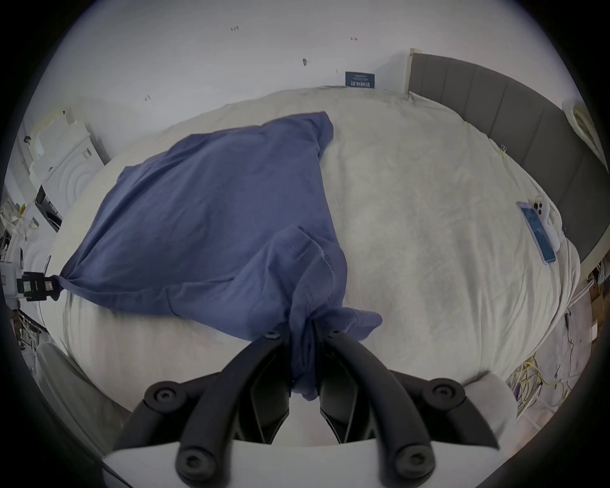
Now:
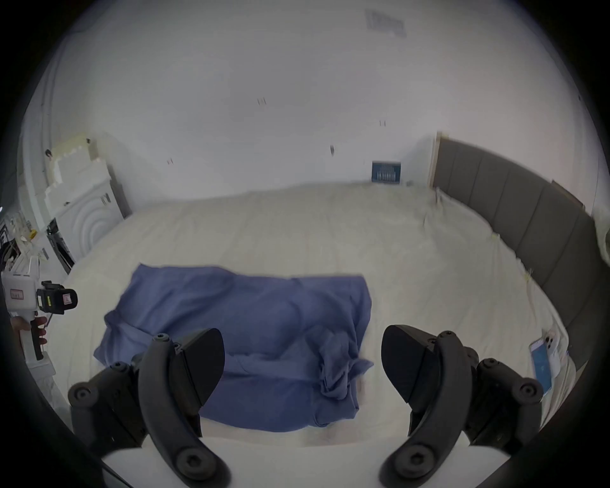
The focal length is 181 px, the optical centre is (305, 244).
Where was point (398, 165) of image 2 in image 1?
[372, 75]
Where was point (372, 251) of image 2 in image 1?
[337, 112]
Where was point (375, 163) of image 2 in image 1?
[348, 73]
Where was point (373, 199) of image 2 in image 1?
[344, 93]
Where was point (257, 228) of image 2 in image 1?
[232, 116]
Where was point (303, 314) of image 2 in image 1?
[269, 134]
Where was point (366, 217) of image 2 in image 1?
[335, 100]
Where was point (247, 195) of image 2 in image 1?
[224, 106]
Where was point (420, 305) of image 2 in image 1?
[383, 135]
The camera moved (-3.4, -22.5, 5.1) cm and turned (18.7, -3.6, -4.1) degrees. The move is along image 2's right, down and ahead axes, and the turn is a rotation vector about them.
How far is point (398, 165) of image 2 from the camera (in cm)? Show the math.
In image 1: (372, 75)
Lens distortion: too large to triangulate
Depth ≈ 87.7 cm
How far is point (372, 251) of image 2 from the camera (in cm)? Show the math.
In image 1: (337, 112)
Lens distortion: too large to triangulate
Depth ≈ 44.0 cm
